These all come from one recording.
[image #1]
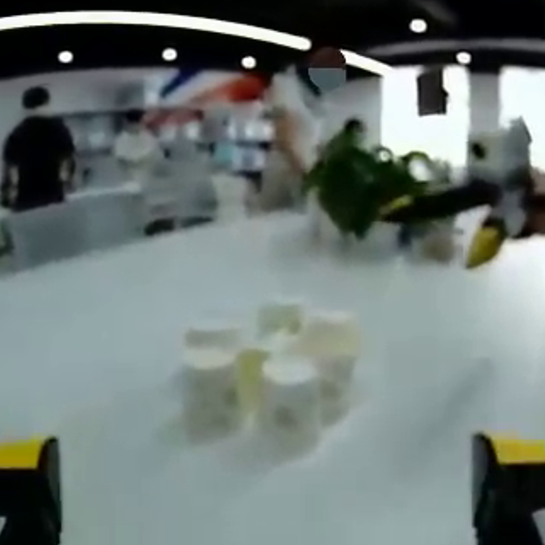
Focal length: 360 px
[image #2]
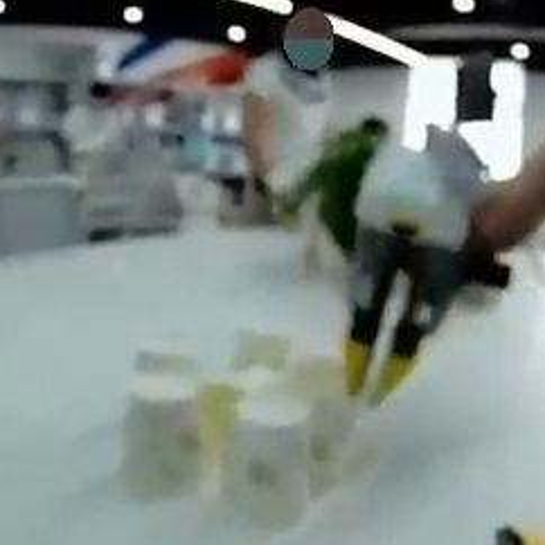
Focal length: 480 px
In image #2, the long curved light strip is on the right.
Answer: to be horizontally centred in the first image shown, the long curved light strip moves right.
